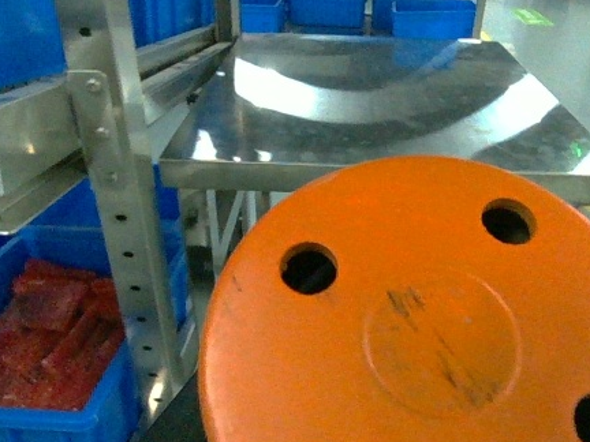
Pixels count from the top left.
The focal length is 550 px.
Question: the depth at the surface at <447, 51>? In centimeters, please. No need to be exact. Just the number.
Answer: 107

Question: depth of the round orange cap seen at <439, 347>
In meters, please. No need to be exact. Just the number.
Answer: 0.07

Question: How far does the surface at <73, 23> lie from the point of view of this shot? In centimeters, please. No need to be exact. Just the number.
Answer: 49

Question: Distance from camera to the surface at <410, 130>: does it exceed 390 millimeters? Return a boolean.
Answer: True

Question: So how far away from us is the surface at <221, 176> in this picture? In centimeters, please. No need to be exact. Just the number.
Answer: 64

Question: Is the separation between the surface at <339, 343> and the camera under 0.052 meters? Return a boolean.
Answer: False

